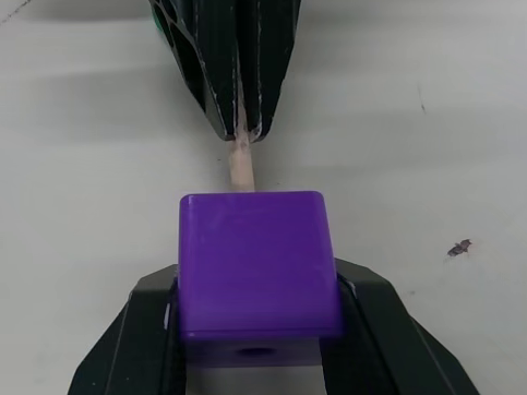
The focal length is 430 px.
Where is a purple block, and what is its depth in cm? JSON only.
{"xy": [259, 303], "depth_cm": 7.2}
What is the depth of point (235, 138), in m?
0.094
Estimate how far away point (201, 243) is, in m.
0.077
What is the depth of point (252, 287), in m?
0.073
